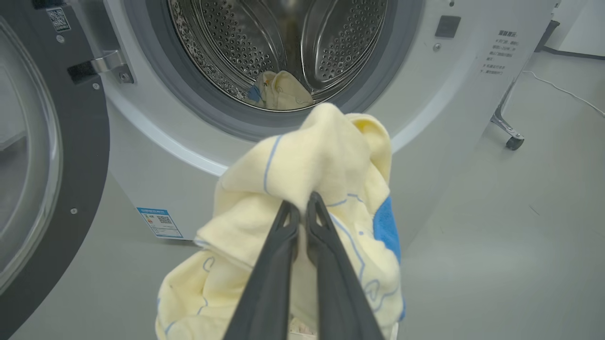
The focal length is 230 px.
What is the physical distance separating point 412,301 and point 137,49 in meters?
0.625

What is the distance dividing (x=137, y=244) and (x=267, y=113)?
46.8cm

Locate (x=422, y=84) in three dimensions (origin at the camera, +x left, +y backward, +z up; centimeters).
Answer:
(-15.3, -28.7, 9.9)

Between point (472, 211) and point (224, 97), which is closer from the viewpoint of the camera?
point (224, 97)

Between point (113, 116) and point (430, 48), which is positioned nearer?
point (430, 48)

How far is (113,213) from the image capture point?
2.022ft

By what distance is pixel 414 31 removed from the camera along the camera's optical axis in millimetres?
250

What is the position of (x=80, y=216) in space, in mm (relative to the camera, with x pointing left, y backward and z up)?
(257, -264, -61)

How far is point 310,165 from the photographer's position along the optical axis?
96 millimetres

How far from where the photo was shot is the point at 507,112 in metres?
1.141

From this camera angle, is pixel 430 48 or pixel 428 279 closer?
pixel 430 48

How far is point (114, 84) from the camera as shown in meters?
0.304

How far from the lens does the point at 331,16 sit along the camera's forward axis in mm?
529

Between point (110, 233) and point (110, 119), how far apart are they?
395 mm

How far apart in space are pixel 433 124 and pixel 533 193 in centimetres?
71.1

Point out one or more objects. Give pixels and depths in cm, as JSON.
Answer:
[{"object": "washing machine door", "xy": [47, 155], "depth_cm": 22.1}, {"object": "steel drum", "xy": [283, 43], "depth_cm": 56.6}, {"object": "garment", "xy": [312, 189], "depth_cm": 9.8}]

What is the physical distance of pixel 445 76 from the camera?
0.901 feet

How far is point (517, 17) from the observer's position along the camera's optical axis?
0.221m
